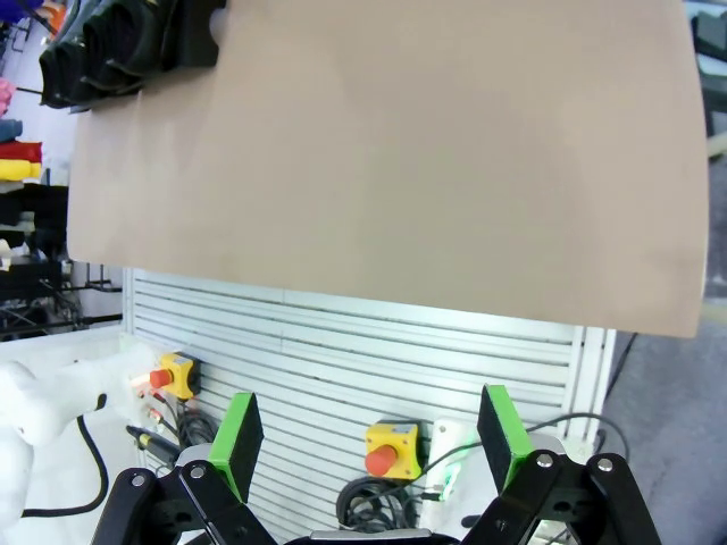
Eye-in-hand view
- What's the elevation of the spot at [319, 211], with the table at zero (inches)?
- 0.0in
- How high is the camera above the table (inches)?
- 17.3in
